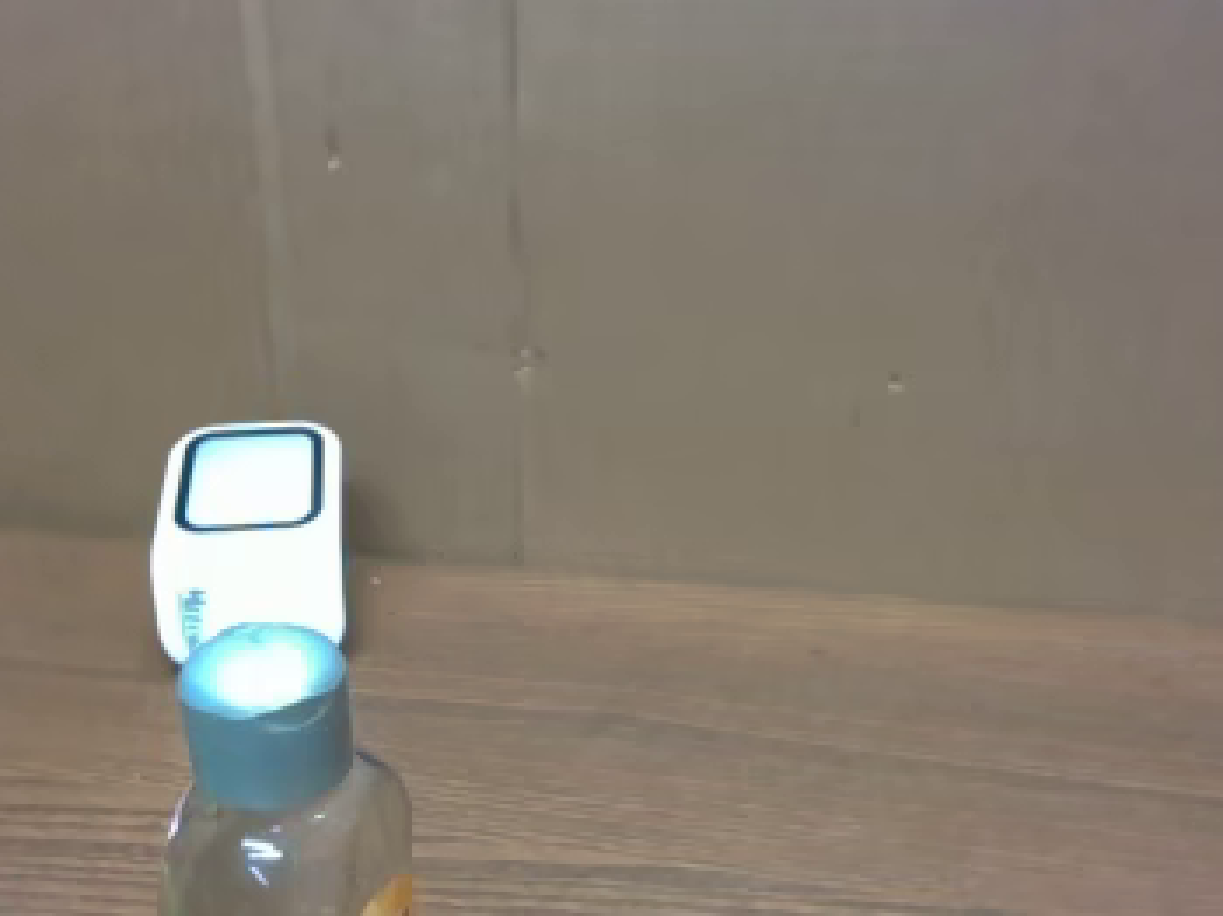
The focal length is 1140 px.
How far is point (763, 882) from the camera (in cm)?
40.0
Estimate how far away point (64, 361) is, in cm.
69.5
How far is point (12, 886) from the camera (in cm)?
40.6
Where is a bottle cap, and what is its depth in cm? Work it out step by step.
Pixel: (263, 693)
Edge pixels: (265, 627), (265, 809)
Apparent size = 809 - 627 = 182 px
Real size ≈ 3.4 cm
Distance from the camera = focal length · real size / apparent size = 1140 · 3.4 / 182 = 21.3 cm
